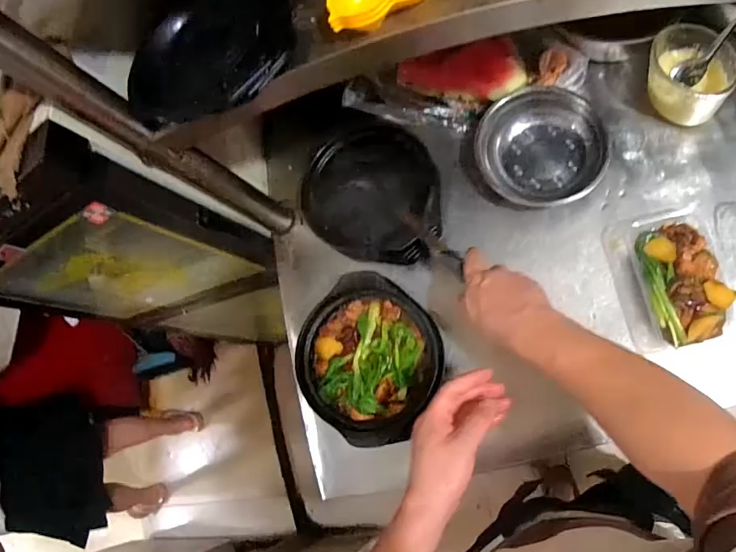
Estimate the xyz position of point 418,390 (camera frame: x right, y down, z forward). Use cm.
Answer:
(5.6, 13.0, 55.7)

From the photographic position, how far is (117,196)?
495 mm

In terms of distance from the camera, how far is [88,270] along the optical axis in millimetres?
611

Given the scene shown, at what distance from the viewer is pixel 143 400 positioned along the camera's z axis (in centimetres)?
174.3

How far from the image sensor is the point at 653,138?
561 millimetres

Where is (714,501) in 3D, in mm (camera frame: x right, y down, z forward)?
(203, 136, 223)

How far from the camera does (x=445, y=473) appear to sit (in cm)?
38.8

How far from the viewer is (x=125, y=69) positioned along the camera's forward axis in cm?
42.3

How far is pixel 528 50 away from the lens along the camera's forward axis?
64.4 cm

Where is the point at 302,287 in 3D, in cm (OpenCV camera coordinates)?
(-9.3, 1.5, 70.2)

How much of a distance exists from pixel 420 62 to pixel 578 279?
14.21 inches

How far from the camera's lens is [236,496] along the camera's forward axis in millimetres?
1496

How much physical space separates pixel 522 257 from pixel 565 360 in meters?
0.26

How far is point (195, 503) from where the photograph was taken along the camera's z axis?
5.096 ft

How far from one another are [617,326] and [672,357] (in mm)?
77
